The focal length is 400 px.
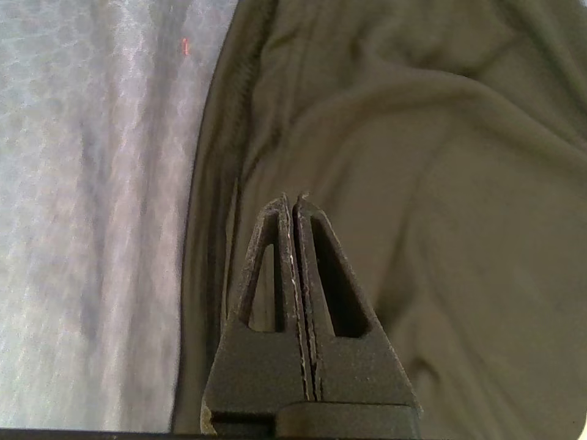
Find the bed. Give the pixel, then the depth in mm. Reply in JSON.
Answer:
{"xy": [16, 214], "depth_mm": 132}

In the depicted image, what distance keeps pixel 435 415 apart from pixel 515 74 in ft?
0.606

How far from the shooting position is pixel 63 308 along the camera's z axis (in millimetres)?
141

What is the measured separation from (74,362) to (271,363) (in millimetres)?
112

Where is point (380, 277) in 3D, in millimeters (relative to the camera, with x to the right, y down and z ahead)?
(40, 27, 190)

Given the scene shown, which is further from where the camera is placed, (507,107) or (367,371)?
(507,107)

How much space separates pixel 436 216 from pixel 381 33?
3.52 inches

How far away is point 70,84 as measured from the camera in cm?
13.4

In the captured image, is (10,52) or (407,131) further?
(407,131)

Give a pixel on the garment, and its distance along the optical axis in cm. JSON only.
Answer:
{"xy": [444, 183], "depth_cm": 20.3}

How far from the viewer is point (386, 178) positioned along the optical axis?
184 millimetres

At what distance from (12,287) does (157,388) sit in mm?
66

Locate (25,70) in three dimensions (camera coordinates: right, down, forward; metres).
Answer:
(-0.093, -0.052, 0.130)

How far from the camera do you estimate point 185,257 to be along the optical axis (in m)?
0.156

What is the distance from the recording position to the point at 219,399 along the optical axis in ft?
0.224

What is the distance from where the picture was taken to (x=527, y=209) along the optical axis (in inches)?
9.19

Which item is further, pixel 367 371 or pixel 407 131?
pixel 407 131

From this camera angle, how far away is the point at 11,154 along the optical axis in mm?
130

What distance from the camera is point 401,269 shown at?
197 mm
